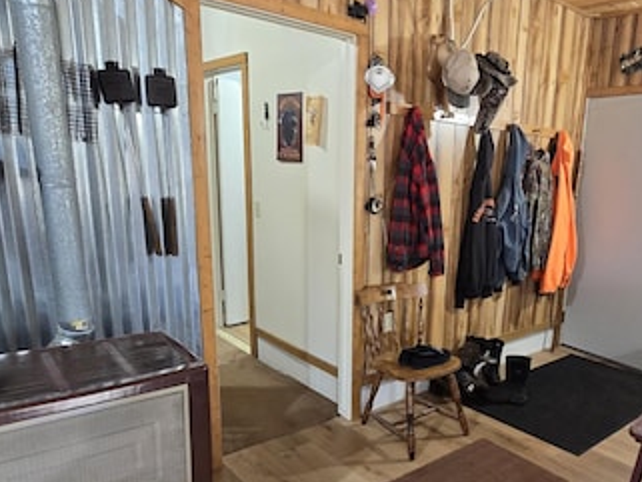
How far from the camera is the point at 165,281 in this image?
234 centimetres

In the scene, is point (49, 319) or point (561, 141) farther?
point (561, 141)

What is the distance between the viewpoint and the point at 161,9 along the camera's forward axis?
7.45 feet

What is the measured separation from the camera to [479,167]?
336 cm

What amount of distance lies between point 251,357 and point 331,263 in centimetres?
131

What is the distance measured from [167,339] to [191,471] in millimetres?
483

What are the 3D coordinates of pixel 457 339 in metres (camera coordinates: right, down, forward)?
(0.96, 0.68, 3.53)

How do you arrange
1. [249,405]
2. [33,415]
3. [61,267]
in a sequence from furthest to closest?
[249,405] > [61,267] > [33,415]

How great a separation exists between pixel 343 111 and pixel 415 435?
1.77 m

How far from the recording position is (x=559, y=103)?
3.81m

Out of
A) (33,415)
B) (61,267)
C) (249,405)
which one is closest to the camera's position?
(33,415)

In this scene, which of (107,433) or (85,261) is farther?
(85,261)

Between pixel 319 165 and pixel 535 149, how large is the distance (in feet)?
5.25

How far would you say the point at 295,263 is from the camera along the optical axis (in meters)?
3.60

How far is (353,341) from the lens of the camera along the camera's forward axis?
3.00 m

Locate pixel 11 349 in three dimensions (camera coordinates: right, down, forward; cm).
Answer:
(-103, 39, 206)

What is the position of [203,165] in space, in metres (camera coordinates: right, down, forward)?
(-0.45, -0.30, 2.41)

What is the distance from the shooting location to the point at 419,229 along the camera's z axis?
304 cm

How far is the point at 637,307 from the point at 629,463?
1567 mm

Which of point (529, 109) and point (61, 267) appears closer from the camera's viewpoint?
point (61, 267)

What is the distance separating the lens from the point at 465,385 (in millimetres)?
3179

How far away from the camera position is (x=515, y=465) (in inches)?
97.5

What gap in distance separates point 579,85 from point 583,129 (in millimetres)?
325
